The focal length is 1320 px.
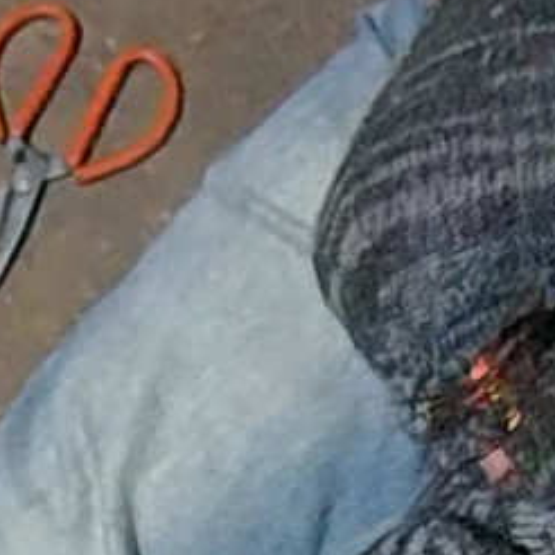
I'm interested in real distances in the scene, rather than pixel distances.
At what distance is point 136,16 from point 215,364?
42.9 centimetres

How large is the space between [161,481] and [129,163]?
386 mm

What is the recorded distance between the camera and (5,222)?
0.836 metres

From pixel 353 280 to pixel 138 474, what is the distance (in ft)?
0.929

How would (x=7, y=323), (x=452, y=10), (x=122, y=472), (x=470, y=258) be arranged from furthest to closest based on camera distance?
(x=7, y=323), (x=122, y=472), (x=452, y=10), (x=470, y=258)

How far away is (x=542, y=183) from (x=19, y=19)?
2.257 ft

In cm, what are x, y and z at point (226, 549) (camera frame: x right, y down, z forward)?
(-2.0, 10.6, 50.8)

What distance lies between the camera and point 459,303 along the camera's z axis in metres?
0.219

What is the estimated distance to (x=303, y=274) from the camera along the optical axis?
50.3 centimetres

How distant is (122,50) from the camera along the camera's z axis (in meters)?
0.869

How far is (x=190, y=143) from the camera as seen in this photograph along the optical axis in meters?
0.864

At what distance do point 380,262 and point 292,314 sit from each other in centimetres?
27.9

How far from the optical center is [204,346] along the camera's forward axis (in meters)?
0.506

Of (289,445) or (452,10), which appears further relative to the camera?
(289,445)

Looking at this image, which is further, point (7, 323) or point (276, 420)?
point (7, 323)

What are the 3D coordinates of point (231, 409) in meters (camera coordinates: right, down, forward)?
(-0.018, 0.051, 0.504)

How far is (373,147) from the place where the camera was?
231mm

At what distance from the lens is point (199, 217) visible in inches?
21.09

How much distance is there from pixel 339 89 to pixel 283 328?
10.0 cm

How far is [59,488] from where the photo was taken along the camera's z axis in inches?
20.31

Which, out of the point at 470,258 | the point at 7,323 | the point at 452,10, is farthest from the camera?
the point at 7,323

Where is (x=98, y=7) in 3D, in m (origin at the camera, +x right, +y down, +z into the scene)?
(-0.115, -0.173, 0.874)

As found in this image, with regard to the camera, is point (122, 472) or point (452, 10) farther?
point (122, 472)
